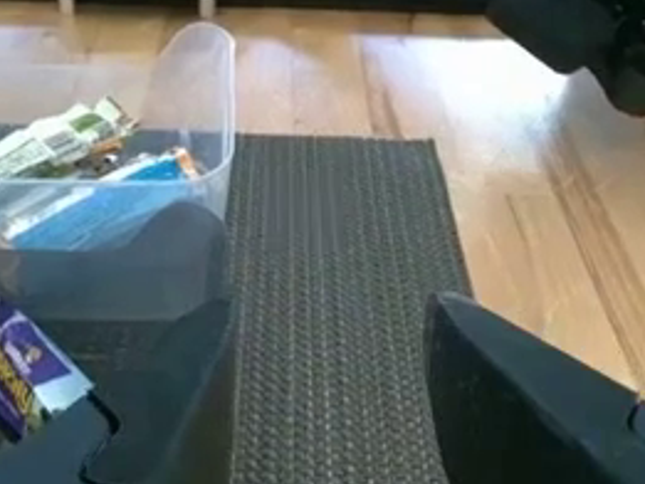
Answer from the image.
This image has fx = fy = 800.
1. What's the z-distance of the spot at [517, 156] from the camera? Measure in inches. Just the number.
19.1
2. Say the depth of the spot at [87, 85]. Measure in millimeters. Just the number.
510
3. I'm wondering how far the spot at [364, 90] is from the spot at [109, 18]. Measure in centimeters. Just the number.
20.9
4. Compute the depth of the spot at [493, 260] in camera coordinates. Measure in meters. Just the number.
0.409
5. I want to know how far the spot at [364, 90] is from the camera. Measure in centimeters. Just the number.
53.0
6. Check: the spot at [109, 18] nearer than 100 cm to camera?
Yes
